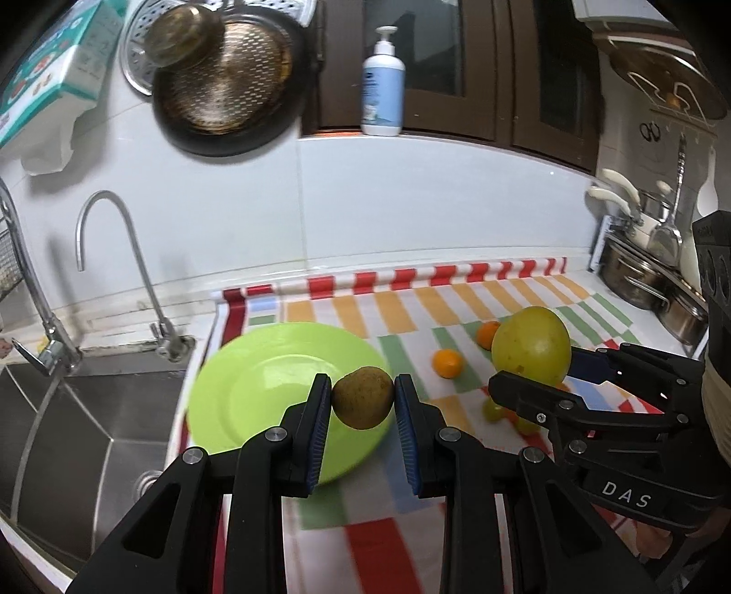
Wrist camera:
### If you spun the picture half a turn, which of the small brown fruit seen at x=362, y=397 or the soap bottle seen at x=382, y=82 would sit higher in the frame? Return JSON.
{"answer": "the small brown fruit"}

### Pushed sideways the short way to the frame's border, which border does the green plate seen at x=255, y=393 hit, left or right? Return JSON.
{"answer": "left"}

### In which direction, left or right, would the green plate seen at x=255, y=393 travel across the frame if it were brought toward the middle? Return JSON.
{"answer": "right"}

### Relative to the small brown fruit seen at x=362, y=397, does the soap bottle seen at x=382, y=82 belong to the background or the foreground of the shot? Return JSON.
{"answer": "the background"}

